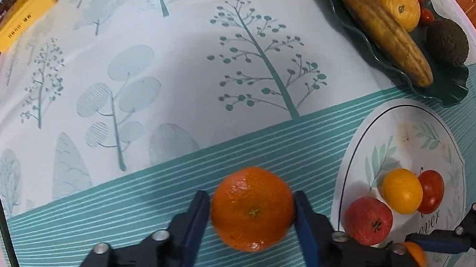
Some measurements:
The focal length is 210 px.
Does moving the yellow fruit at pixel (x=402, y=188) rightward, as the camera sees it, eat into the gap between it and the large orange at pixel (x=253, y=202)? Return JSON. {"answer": "no"}
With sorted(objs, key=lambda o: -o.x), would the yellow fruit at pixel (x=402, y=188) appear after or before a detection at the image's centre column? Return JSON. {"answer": "before"}
